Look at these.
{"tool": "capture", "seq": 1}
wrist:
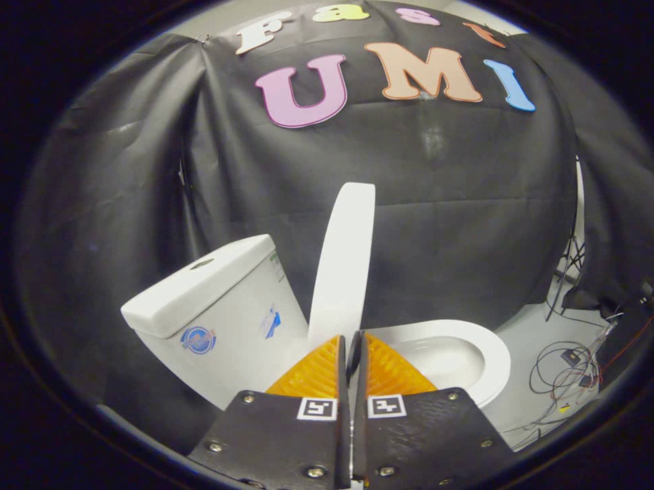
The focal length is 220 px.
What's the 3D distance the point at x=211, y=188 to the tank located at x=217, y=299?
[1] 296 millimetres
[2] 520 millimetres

2

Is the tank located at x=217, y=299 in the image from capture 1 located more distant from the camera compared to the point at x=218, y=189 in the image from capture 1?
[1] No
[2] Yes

1

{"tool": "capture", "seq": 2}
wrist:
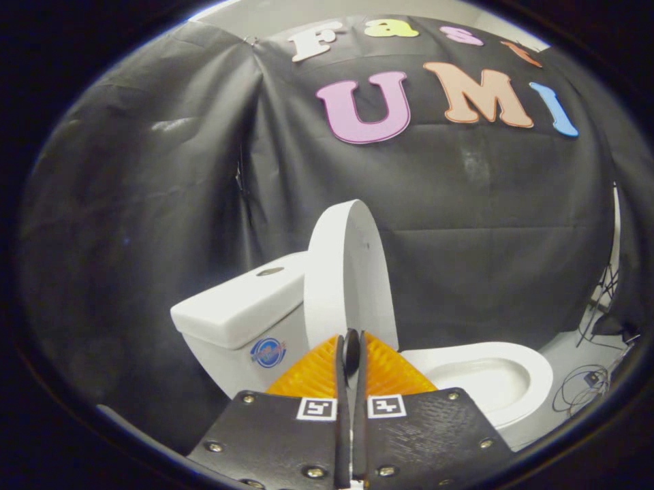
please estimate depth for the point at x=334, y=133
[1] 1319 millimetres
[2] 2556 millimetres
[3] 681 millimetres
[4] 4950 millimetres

3

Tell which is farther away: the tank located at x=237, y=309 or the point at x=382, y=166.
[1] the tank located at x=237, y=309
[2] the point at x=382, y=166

2

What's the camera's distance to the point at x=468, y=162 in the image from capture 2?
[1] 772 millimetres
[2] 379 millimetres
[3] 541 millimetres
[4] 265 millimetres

3

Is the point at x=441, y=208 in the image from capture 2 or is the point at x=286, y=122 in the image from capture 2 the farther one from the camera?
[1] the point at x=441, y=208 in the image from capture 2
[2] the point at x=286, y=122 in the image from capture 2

2

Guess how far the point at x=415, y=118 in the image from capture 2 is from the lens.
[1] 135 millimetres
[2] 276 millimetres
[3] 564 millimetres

3

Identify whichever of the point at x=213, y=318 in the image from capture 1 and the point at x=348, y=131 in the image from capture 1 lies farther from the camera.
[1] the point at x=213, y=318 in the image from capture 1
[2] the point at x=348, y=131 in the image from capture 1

2

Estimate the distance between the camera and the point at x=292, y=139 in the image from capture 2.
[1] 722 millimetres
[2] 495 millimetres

1

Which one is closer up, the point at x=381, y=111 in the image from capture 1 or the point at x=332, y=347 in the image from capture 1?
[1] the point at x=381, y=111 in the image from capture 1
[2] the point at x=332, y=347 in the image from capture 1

2

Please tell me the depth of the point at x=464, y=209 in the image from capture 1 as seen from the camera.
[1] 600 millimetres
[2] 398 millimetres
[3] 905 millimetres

1

